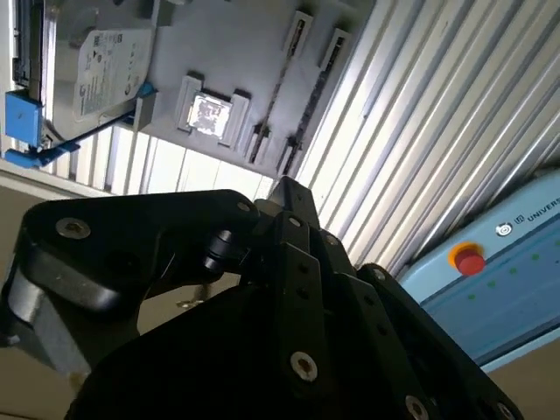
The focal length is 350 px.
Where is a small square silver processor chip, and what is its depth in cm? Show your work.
Location: (208, 115)
Edge pixels: (191, 109), (227, 121)
Span in pixels = √((227 − 191)² + (121 − 109)²) = 38 px
True span ≈ 3.7 cm
Distance = focal length × true span ÷ span in pixels = 350 × 3.7 ÷ 38 = 34.1 cm
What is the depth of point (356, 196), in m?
0.395
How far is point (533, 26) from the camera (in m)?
0.308
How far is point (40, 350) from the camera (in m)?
0.072
